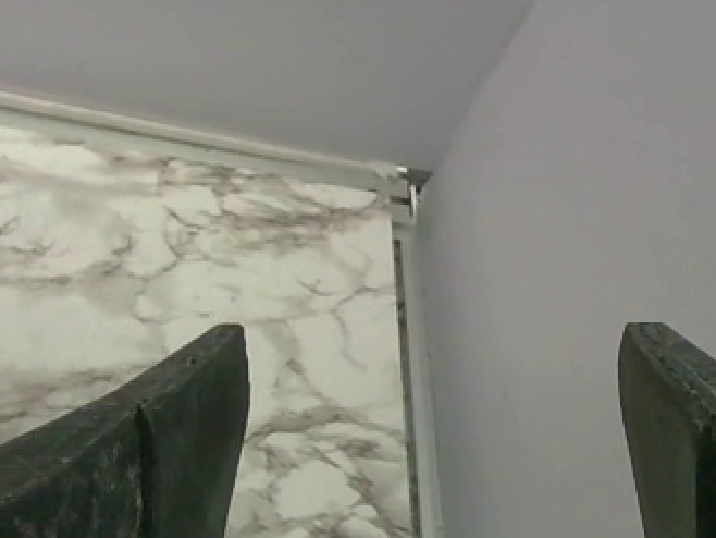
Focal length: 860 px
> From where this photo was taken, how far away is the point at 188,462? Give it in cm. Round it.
12 cm
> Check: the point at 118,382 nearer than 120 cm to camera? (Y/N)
Y
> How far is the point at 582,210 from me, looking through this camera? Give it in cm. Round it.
54 cm
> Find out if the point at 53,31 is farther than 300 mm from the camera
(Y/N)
Y
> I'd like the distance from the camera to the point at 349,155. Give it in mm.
789 mm
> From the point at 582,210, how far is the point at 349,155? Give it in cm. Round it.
30 cm
